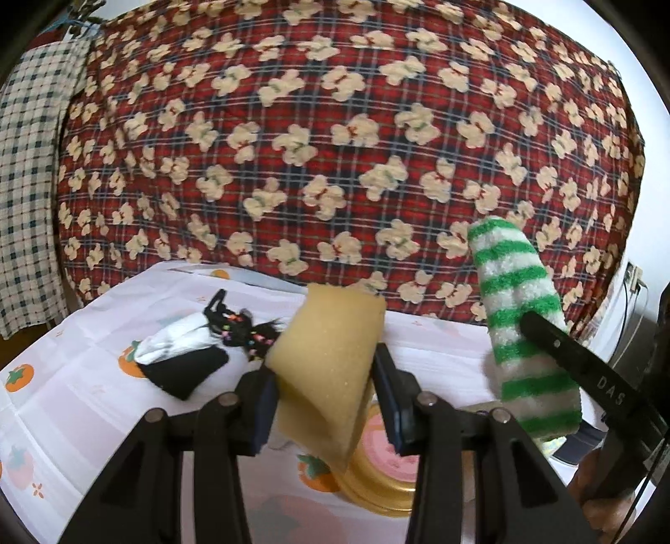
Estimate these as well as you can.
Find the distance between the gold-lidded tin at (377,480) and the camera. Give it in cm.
13.7 cm
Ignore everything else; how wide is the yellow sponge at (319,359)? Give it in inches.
1.7 in
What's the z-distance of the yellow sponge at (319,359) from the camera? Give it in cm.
10.2 cm
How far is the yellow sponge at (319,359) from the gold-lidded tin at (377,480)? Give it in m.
0.116 m
